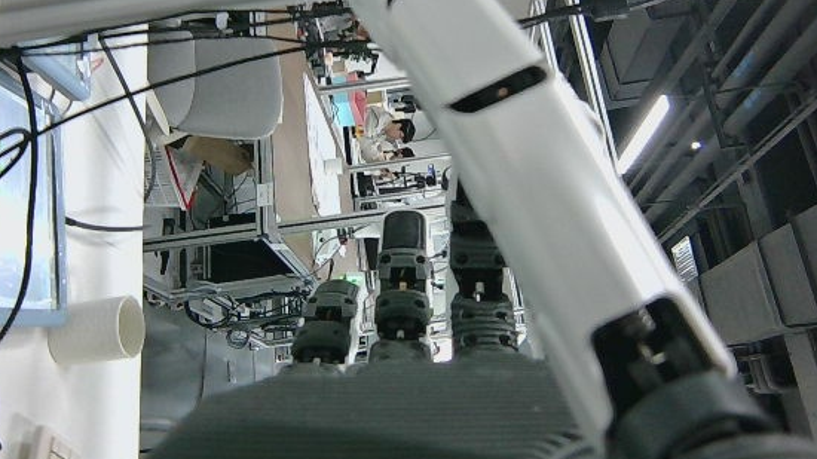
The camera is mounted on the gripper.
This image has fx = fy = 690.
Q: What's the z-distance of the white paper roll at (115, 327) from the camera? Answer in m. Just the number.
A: 0.886
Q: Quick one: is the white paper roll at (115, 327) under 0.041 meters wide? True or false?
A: false
